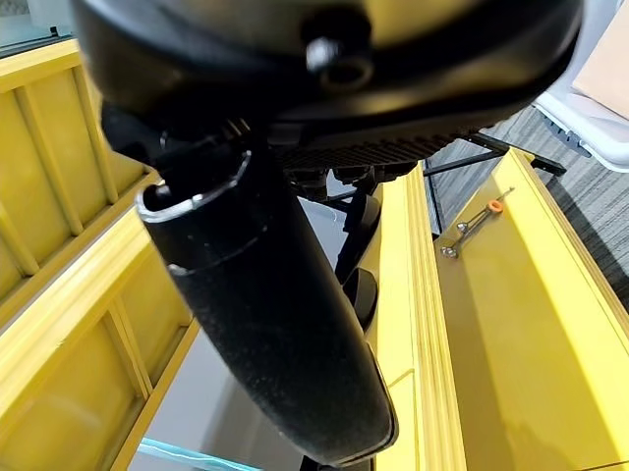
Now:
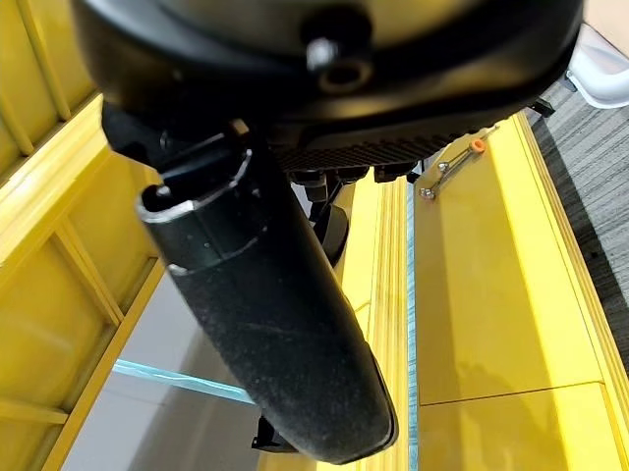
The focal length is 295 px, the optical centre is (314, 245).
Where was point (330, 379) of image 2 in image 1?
on the gripper
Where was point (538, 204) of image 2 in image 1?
[568, 261]
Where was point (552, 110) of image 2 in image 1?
[564, 169]
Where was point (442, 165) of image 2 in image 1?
[461, 225]
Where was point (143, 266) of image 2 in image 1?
[174, 335]
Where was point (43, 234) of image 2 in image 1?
[98, 313]
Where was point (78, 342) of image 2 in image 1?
[109, 419]
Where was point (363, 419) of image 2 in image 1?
on the gripper
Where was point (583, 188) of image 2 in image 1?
[610, 241]
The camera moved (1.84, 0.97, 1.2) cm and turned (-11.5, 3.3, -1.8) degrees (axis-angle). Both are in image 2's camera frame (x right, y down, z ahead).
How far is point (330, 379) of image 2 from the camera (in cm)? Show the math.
Match in image 1: it moves with the camera, so can't triangulate
Depth ≈ 6.4 cm
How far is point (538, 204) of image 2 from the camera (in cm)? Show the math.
Match in image 1: (568, 261)
Lens distortion: small
Corrected for the turn = (568, 261) rotated by (11.5, -3.3, 1.8) degrees = (542, 210)
Disparity in y = 210 - 204 = 6 px, too small to triangulate
Depth ≈ 61.7 cm
